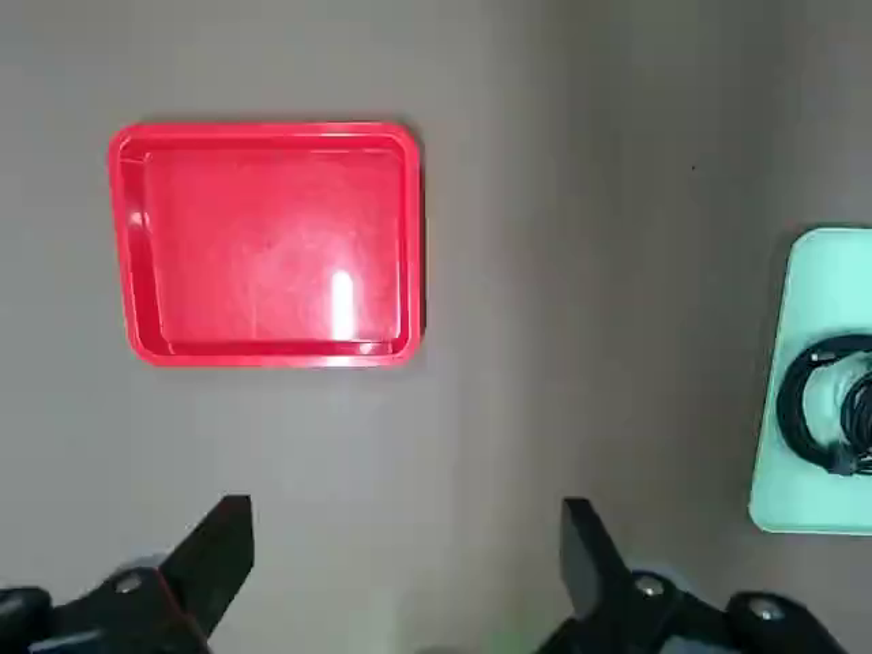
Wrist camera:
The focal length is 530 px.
### Suppose you trimmed away the left half of the picture. Would most of the red tray at <270, 237> remain? Format: JSON
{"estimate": "no"}

### Does the green tray at <797, 497> appear somewhere other than right of the photo's centre? Format: JSON
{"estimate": "no"}

### Would a small pan to the right move the green tray at <797, 497> closer to the edge of the picture? Format: JSON
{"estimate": "no"}

### Is the strip of image to the left of the red tray at <270, 237> narrower than the strip to its right? Format: JSON
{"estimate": "yes"}

